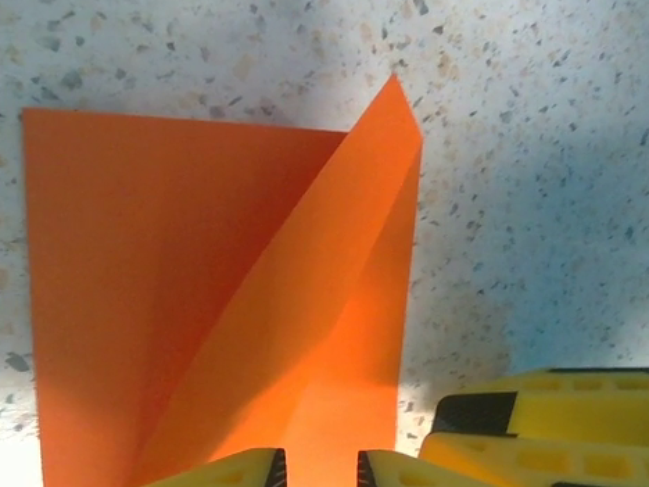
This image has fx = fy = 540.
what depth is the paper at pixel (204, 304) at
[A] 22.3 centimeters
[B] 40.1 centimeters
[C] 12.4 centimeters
C
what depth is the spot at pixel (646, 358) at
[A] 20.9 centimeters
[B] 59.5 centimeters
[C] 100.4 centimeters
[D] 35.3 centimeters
A
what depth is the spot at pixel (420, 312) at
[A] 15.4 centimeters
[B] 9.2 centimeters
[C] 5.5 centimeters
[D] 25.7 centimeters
A
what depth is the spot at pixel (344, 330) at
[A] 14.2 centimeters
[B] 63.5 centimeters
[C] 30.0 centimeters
A
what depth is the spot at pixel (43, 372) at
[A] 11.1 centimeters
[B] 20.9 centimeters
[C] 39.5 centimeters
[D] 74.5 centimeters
A
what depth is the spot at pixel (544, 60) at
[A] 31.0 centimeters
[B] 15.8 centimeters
B
